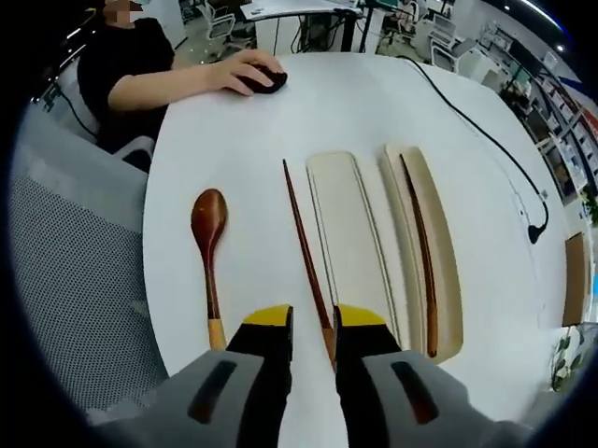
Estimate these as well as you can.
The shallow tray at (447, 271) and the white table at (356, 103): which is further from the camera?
My answer is the white table.
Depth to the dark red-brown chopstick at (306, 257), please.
The camera is 17.3 cm from the dark red-brown chopstick at (306, 257).
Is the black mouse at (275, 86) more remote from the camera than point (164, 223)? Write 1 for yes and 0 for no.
1
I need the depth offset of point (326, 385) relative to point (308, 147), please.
-8.8 cm.
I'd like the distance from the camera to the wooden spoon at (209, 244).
The depth is 16.7 cm.
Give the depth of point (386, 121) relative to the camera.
Maybe 24.6 cm.
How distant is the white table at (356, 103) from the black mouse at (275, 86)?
That's roughly 12.7 cm.
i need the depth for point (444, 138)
Point (444, 138) sits about 24.6 cm away.
